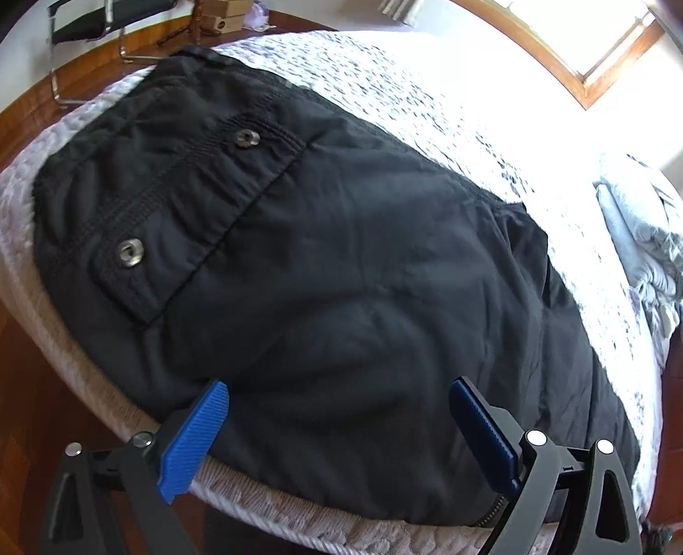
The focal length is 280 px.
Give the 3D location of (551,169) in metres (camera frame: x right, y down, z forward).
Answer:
(0.735, -0.399, 0.731)

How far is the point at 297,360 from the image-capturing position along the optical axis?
0.131 m

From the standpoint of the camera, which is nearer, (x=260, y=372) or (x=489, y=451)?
(x=489, y=451)

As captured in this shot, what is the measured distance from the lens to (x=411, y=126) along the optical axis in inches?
13.55

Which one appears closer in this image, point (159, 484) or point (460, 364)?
point (159, 484)

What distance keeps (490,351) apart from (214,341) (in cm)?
16.2

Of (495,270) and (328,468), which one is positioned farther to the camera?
(495,270)

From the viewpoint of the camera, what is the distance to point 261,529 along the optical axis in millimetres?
104

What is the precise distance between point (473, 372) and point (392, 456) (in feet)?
0.222

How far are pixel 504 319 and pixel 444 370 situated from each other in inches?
2.52

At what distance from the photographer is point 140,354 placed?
113mm

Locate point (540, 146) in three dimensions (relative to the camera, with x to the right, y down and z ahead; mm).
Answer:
(772, -530, 809)

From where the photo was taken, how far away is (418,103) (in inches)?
16.05

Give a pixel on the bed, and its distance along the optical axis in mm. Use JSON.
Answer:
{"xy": [454, 125], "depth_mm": 426}

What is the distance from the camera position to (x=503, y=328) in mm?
164

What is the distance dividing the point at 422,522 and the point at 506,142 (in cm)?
79.3

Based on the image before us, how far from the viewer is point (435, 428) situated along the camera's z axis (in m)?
0.132

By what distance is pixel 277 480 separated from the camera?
11.3 cm
